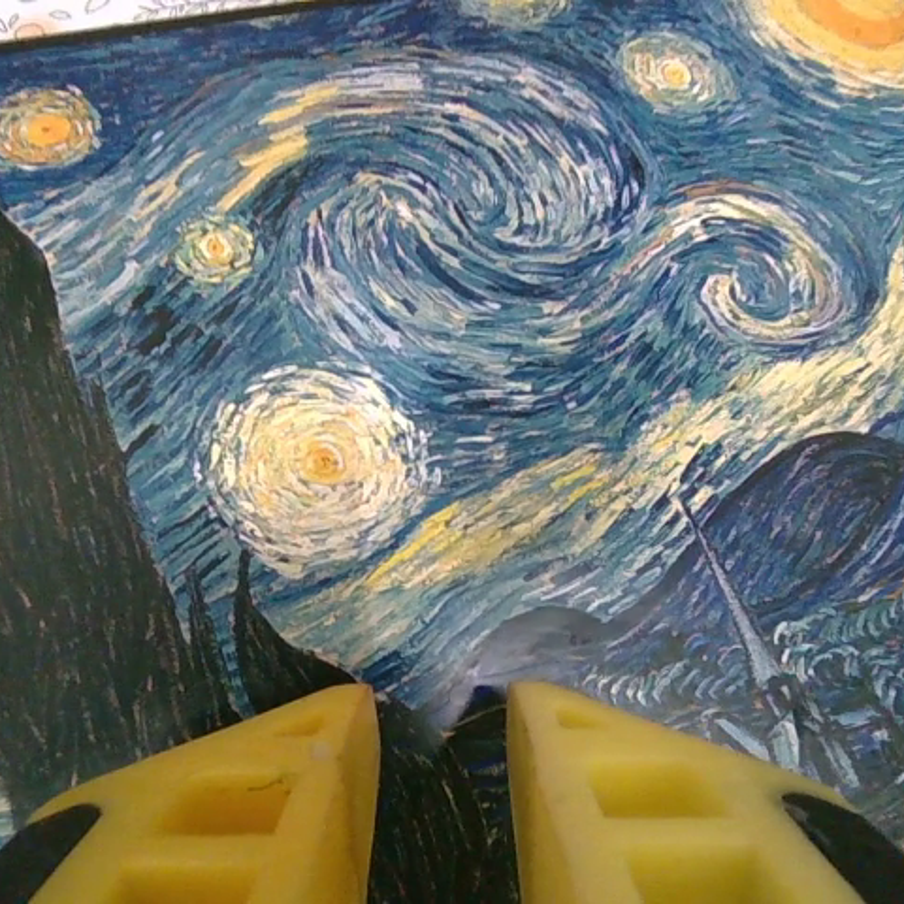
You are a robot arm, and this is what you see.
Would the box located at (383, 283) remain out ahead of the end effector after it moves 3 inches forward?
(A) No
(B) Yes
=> (A)
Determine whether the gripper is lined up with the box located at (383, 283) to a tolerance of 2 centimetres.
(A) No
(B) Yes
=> (A)
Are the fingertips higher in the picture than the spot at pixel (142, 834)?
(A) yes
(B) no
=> (A)
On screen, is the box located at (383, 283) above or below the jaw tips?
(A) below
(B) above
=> (B)
